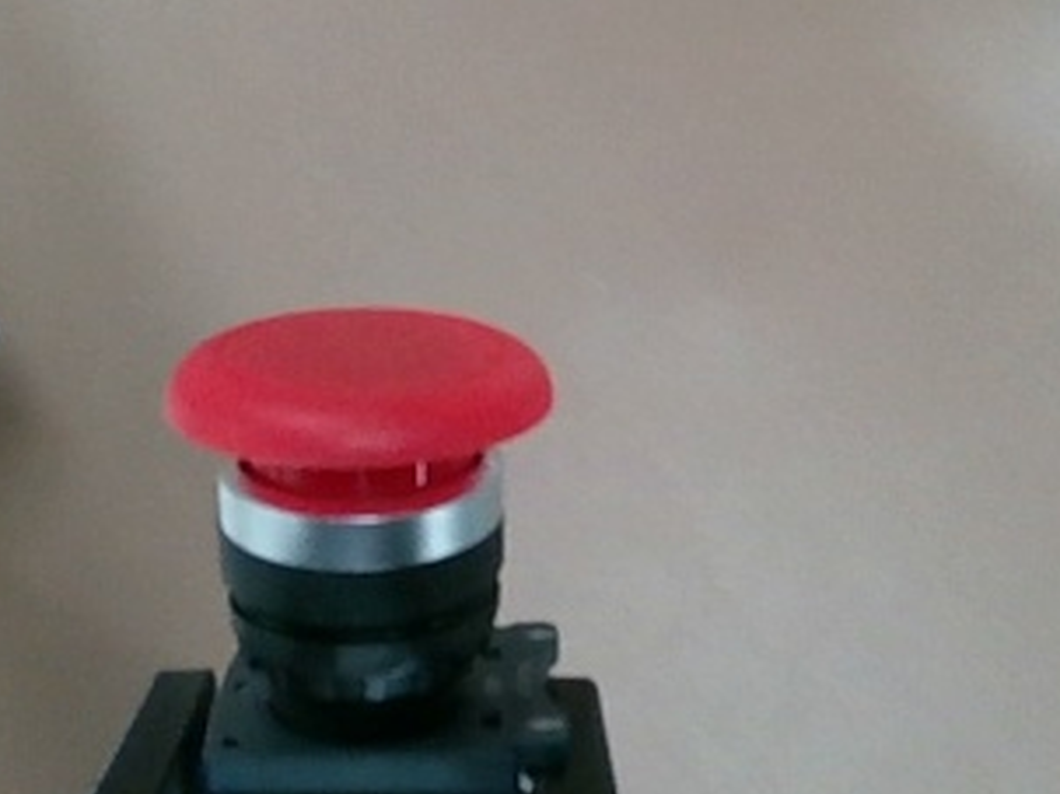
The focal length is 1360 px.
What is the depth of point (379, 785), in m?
0.140
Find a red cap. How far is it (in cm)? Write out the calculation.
Position in the image: (358, 410)
Endpoints: (169, 410), (547, 410)
Span in the image = 547 - 169 = 378 px
True span ≈ 4.2 cm
Depth = focal length × true span / span in the image = 1360 × 4.2 / 378 = 15.1 cm
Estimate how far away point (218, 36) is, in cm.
51.7
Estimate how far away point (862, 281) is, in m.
0.490
